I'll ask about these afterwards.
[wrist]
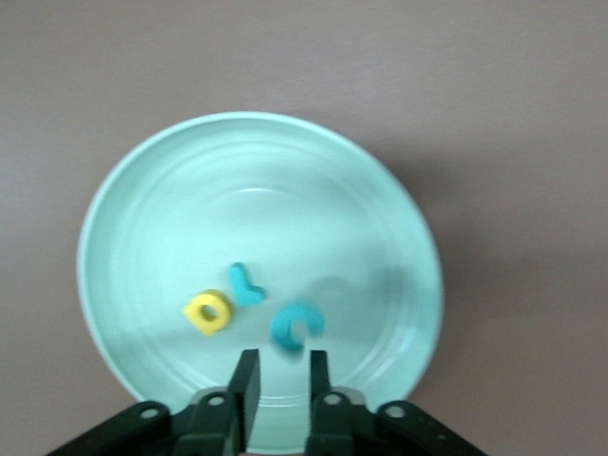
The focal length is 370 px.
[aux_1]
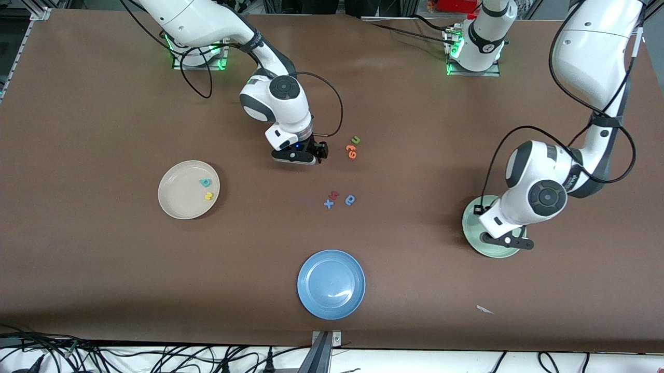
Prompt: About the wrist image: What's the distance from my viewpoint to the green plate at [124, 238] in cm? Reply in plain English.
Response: Looks like 21 centimetres.

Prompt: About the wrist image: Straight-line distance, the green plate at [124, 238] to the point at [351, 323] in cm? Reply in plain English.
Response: Just about 14 centimetres.

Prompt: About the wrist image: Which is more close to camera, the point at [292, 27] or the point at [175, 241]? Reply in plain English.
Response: Pretty sure it's the point at [292, 27].

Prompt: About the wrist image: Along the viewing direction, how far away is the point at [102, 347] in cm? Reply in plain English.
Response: Close to 21 centimetres.

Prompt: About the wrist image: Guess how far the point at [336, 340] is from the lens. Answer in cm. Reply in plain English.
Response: About 22 centimetres from the camera.

